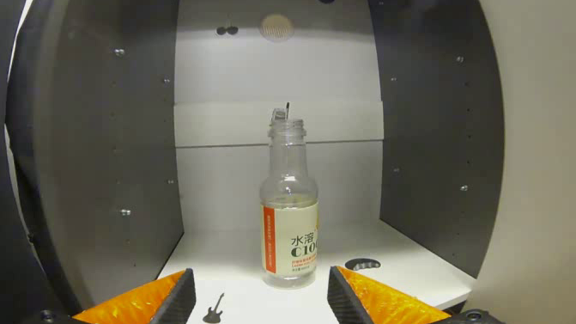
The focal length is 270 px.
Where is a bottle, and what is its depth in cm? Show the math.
Pixel: (287, 191)
Opposite edges: (259, 196), (318, 195)
Size in pixels = √((318 - 259)² + (196 - 195)²) = 59 px
Real size ≈ 5.9 cm
Distance = focal length · real size / size in pixels = 270 · 5.9 / 59 = 27.0 cm
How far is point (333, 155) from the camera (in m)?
0.46
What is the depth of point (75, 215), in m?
0.14
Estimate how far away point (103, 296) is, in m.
0.15
